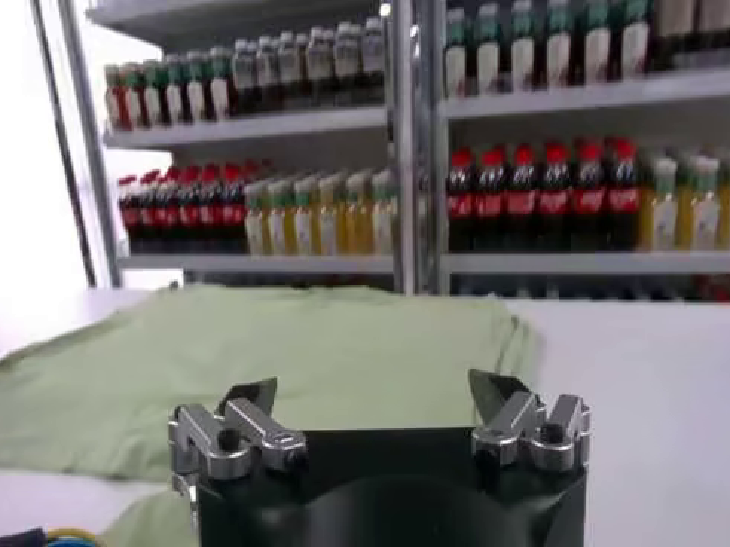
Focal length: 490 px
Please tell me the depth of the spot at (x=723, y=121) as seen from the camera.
832 millimetres
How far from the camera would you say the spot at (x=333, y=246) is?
857 millimetres
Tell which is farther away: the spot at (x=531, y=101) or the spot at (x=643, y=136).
the spot at (x=643, y=136)
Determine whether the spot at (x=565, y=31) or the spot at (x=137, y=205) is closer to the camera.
the spot at (x=565, y=31)
